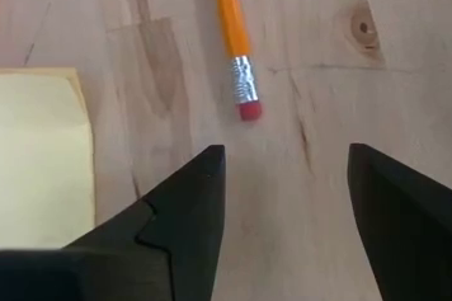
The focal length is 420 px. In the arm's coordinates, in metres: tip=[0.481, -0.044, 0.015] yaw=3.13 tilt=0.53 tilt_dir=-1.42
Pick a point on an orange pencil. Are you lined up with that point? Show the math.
Orange pencil: pixel (246, 103)
Where the gripper would land: (296, 167)
Error right in the picture ≈ -0.015 m
Error up in the picture ≈ 0.020 m
Picture right, in the arm's axes = (cos(yaw), sin(yaw)) = (cos(3.13), sin(3.13)) = (-1.000, 0.012)
Picture up, in the arm's axes = (-sin(yaw), cos(yaw)) = (-0.012, -1.000)
Move = error right * picture right + error up * picture up = -0.015 * (-1.000, 0.012) + 0.020 * (-0.012, -1.000) = (0.015, -0.020) m
New position = tip + move = (0.481, -0.044) + (0.015, -0.020) = (0.496, -0.064) m
Length of the move = sqrt(0.015^2 + (-0.020)^2) = 0.025 m
Lined up (within 0.02 m)? 0.025 >= 0.02, so no
